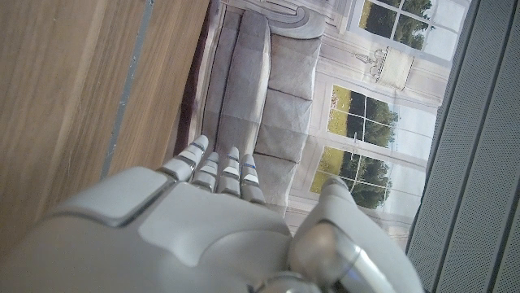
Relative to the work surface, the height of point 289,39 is 10.3 in.
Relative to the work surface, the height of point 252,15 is 5.3 in.
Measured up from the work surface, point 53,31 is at 0.0 in.
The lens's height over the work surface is 6.6 in.
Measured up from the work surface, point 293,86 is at 12.2 in.
